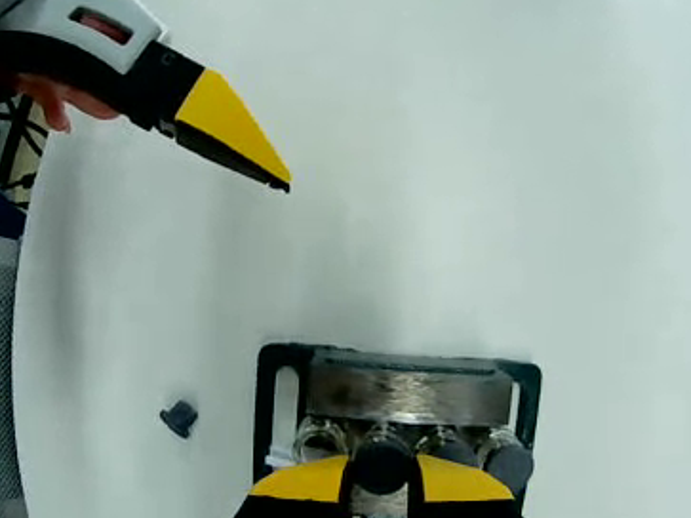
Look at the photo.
Q: which of the small dark round gripped stopper at (381, 463) and point (113, 503) does the camera see from farther away
A: point (113, 503)
Q: distance from point (320, 168) to the small dark round gripped stopper at (381, 463)?
A: 14.5 centimetres
Q: Estimate the distance that separates point (474, 442) and point (271, 341).
A: 10.6 centimetres
